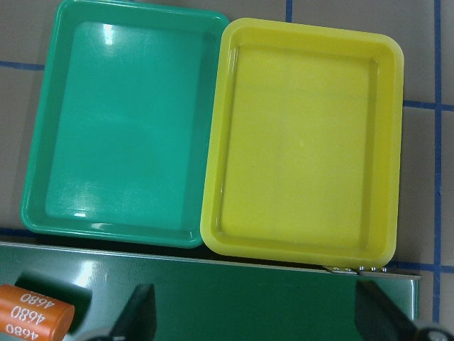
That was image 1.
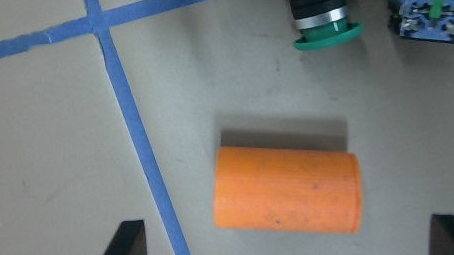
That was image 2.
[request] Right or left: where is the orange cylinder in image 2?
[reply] right
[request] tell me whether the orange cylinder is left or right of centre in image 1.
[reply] left
